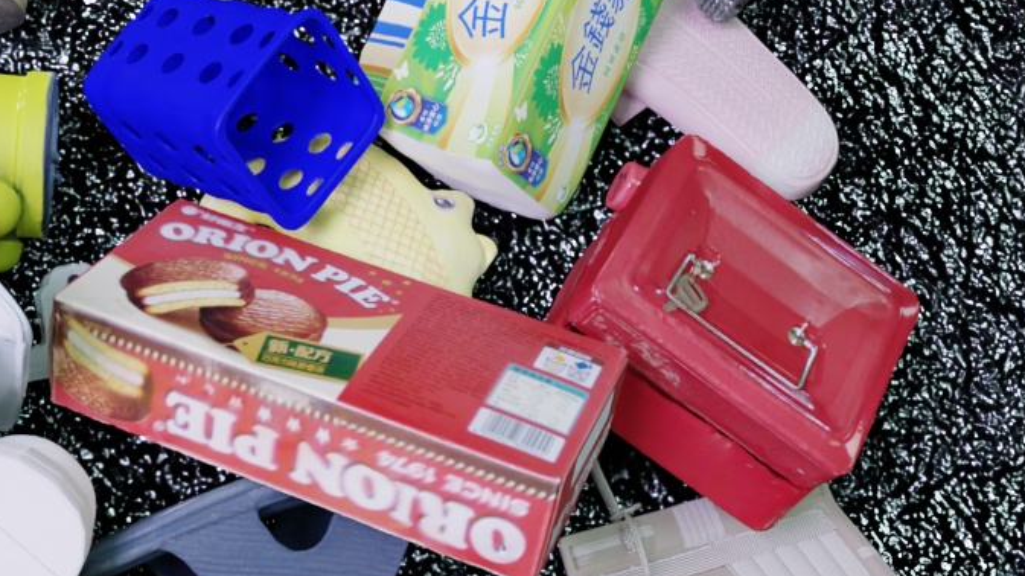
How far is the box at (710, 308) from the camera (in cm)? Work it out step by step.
Opposite edges: (590, 243), (865, 441)
Physical span ≈ 17.6 cm
Span in pixels = √((865 − 590)² + (441 − 243)²) = 339 px
Focal length ≈ 1400 px
Depth = focal length × physical span / span in pixels = 1400 × 17.6 / 339 = 72.7 cm
